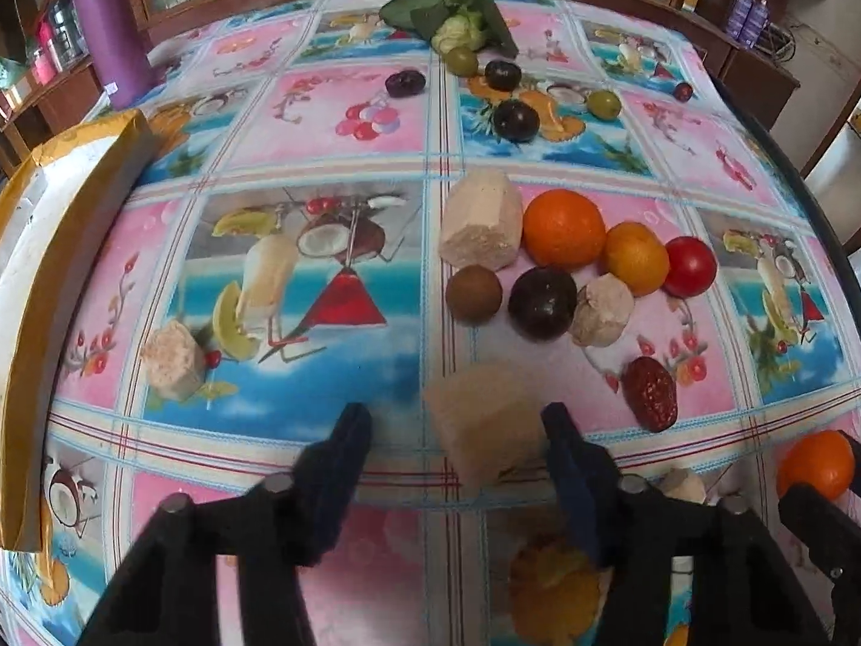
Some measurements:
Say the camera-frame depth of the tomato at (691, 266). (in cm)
Roughly 14.2 cm from the viewpoint.
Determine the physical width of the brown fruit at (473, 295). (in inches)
About 0.8 in across.
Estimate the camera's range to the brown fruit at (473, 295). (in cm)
About 13.2 cm.
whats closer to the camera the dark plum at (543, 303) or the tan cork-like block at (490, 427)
It's the tan cork-like block.
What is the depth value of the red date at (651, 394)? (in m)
The camera is 0.122 m from the red date at (651, 394).
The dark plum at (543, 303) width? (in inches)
Around 1.0 in, I'd say.
